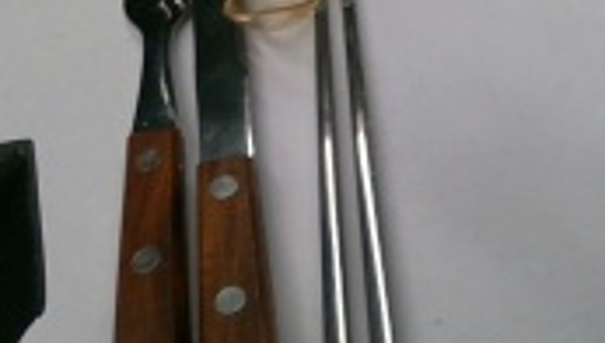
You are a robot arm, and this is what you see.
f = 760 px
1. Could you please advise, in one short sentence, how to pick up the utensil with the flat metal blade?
Please grip it by its handle and keep clear of the blade's edges.
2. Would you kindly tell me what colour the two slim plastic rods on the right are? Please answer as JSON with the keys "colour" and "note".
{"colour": "silver", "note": "The two slim rods look like shiny metal rather than plastic."}
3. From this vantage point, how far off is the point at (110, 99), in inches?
7.9
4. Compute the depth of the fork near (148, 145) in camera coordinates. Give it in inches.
6.9
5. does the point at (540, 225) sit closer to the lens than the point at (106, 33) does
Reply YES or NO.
YES
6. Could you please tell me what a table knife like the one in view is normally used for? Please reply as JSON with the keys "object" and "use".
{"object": "table knife", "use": "cutting food"}
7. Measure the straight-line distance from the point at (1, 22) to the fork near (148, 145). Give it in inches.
3.4
